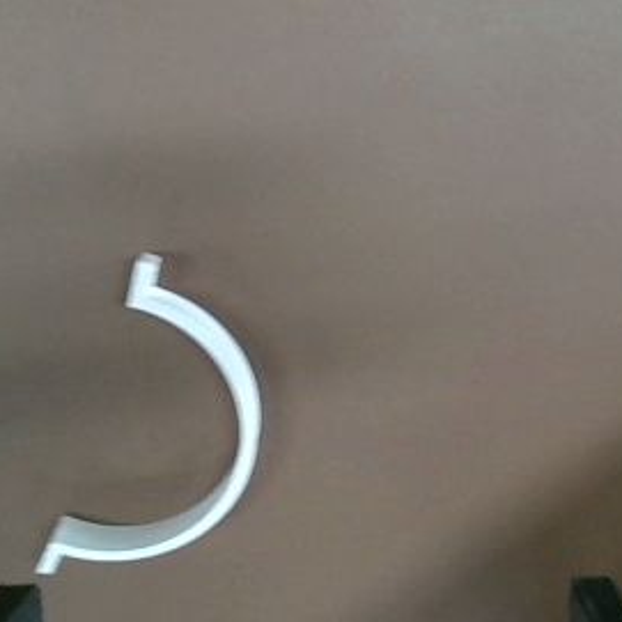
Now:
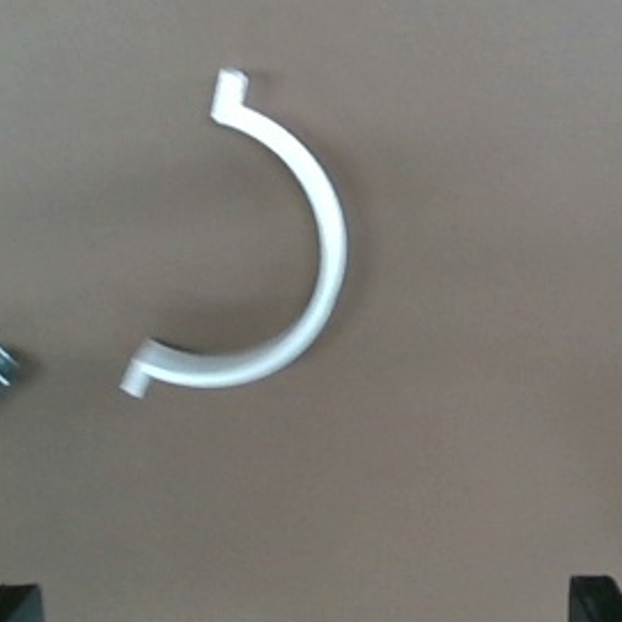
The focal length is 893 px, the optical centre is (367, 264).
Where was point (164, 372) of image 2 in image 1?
[78, 551]
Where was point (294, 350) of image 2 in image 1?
[215, 518]
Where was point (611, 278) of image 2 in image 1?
[513, 433]
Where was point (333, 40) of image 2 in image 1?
[245, 222]
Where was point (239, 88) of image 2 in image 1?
[153, 272]
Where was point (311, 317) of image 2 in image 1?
[230, 485]
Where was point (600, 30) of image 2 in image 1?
[496, 210]
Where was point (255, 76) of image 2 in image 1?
[168, 257]
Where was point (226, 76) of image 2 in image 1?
[140, 265]
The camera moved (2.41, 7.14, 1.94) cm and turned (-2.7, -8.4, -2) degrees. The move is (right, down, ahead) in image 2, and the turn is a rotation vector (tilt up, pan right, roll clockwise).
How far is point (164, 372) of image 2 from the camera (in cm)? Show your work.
Match in image 1: (78, 551)
Lens distortion: small
With the camera's turn undone = (78, 551) rotated by (2.7, 8.4, 2) degrees = (211, 488)
Disparity in y = 488 − 372 = 116 px
Pixels from centre = 488 − 264 = 224 px
Depth = (focal length × move down − pixels from centre × move ahead) / disparity = (893 × 7.14 − 224 × 1.94) / 116 = (6376.02 − 434.56) / 116 = 5941.46 / 116 = 51.2 cm
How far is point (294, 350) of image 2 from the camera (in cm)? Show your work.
Match in image 1: (215, 518)
Lens distortion: small
With the camera's turn undone = (215, 518) rotated by (2.7, 8.4, 2) degrees = (341, 467)
Disparity in y = 467 − 350 = 117 px
Pixels from centre = 467 − 264 = 203 px
Depth = (focal length × move down − pixels from centre × move ahead) / disparity = (893 × 7.14 − 203 × 1.94) / 117 = (6376.02 − 393.82) / 117 = 5982.2 / 117 = 51.1 cm
